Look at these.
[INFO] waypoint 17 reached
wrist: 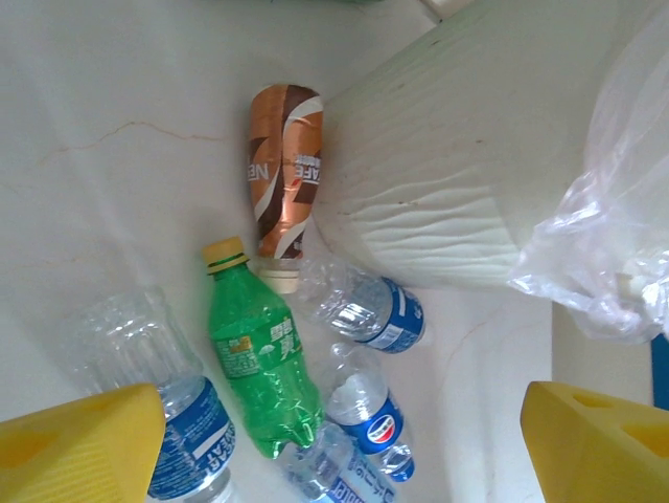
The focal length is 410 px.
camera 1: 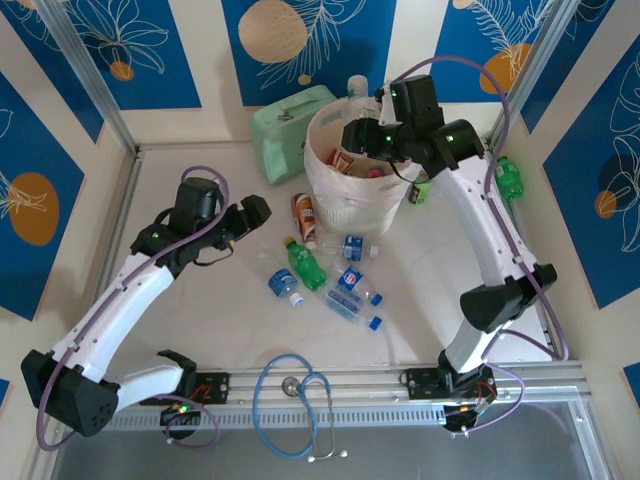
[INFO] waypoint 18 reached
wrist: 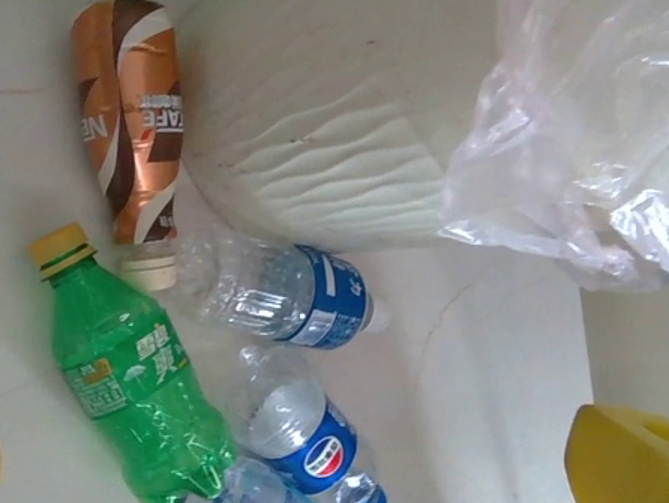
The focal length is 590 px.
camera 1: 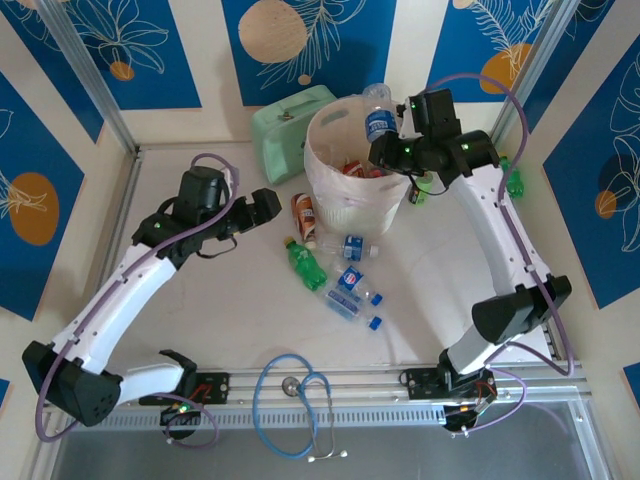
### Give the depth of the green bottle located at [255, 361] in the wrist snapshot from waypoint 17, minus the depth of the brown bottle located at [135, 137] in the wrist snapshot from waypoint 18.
-43 mm

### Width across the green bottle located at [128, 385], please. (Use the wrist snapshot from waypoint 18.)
58 mm

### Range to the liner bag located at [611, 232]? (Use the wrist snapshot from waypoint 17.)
188 mm

